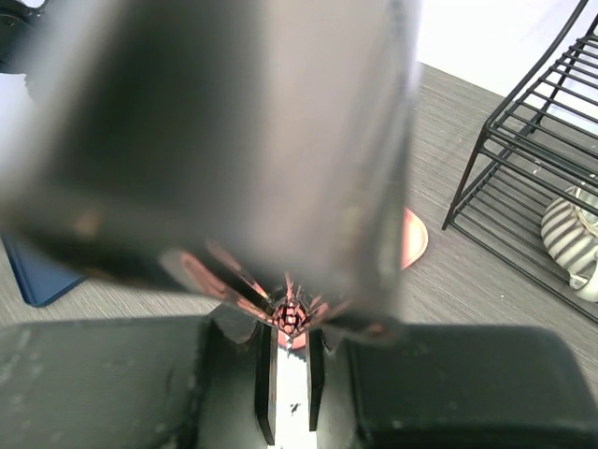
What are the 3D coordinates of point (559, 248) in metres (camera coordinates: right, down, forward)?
(0.247, 0.023, 0.345)

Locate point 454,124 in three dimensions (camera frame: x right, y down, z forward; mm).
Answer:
(214, -138, 505)

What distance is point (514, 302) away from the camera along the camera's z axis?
0.377 m

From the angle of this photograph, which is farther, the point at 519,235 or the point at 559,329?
the point at 519,235

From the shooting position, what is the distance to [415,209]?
0.445m

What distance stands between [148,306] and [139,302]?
1.3 cm

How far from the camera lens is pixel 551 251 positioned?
35.7 cm

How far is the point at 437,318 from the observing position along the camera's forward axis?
38.1 centimetres

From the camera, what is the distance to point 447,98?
53.1 centimetres

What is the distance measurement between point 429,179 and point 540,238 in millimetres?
141

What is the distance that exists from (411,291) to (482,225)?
0.389ft

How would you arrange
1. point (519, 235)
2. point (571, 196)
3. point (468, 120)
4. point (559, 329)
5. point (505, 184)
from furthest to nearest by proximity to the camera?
1. point (468, 120)
2. point (505, 184)
3. point (519, 235)
4. point (559, 329)
5. point (571, 196)

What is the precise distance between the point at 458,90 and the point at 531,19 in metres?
0.116

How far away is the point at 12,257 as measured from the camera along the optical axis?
49.5 centimetres

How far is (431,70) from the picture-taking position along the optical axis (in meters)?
0.564

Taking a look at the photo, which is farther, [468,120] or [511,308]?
[468,120]

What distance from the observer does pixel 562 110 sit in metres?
0.477

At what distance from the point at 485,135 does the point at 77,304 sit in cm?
48.6

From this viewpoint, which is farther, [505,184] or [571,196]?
[505,184]

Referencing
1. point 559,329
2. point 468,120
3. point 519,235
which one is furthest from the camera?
point 468,120

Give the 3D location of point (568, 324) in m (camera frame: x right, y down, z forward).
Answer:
(0.267, 0.099, 0.360)

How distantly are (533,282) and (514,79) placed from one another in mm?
308

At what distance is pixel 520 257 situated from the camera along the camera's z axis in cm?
39.8
